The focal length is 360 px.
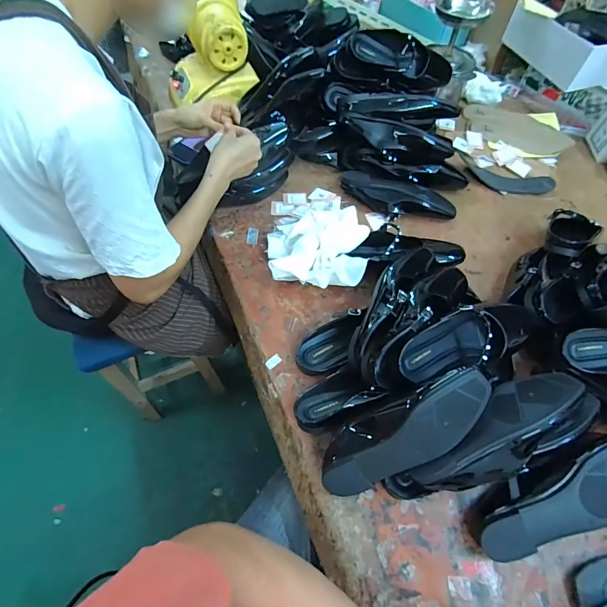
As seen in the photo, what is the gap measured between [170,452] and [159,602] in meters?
1.02

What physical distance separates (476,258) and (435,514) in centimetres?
45.7

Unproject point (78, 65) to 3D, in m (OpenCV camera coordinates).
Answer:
(-0.219, -0.233, 0.348)

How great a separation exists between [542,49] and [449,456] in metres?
1.00

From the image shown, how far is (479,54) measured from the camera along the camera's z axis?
1071 mm

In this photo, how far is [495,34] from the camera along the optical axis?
1030 mm

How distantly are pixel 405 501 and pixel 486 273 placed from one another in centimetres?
42.9

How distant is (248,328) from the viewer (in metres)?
0.63

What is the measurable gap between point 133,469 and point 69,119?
3.711 feet

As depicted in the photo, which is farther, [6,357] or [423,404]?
[6,357]

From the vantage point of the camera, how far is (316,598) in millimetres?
328

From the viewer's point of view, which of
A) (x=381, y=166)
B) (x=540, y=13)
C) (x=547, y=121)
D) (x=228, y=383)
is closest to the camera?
(x=381, y=166)

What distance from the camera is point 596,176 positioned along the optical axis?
87.8cm

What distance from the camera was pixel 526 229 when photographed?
30.32 inches

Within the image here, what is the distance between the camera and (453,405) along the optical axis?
0.43 m

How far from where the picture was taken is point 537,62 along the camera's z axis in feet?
3.00

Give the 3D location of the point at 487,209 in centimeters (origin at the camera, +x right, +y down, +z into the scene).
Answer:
(39.8, -20.3, 79.2)

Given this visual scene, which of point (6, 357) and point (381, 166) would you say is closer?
point (381, 166)

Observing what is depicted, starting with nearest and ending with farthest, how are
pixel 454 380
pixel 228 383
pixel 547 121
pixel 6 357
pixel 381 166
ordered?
1. pixel 454 380
2. pixel 381 166
3. pixel 547 121
4. pixel 228 383
5. pixel 6 357

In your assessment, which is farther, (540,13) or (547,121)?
(547,121)

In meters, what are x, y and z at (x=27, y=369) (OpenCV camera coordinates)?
(-1.068, 0.257, 1.394)

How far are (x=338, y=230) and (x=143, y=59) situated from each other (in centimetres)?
86.3

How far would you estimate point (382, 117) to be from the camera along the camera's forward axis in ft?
2.41
